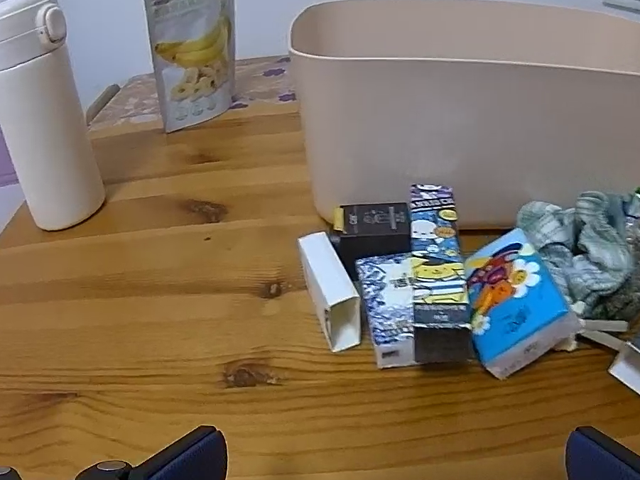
the white banana-chip pouch at pixel <190, 11> camera range = 41 cm
the long blue cartoon-printed carton at pixel <442, 338> span across = 2 cm
the long blue cartoon-printed carton at pixel <442, 338> distance from viewpoint = 22 cm
sensor-to-white flask at pixel <20, 34> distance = 25 cm
